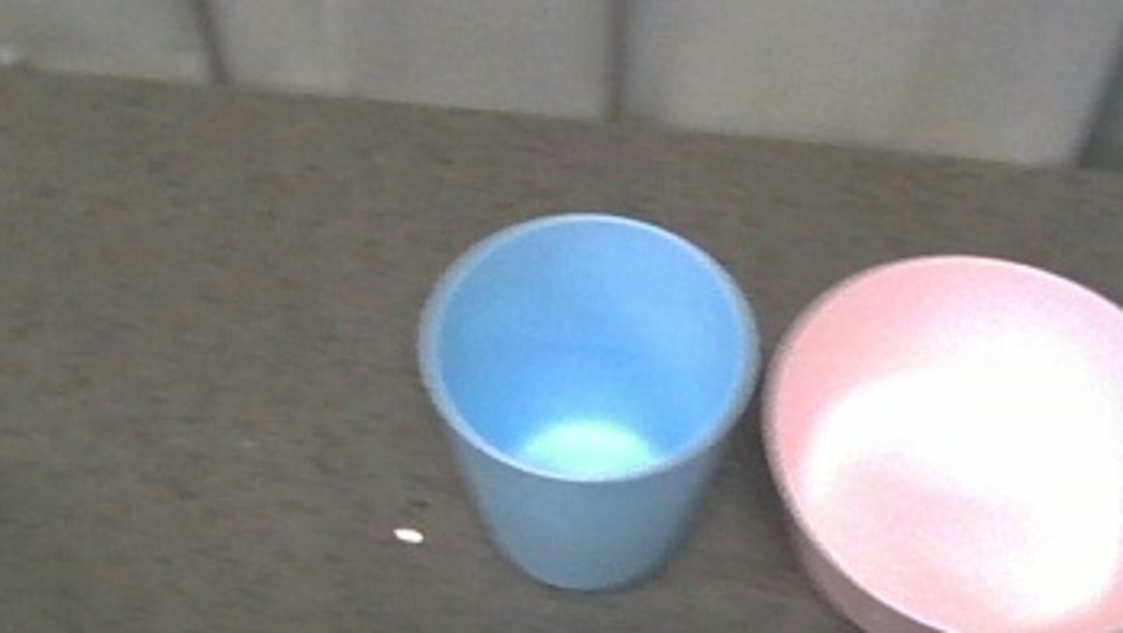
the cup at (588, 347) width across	76 millimeters
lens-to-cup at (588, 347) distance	351 millimeters
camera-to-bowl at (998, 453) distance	381 millimeters
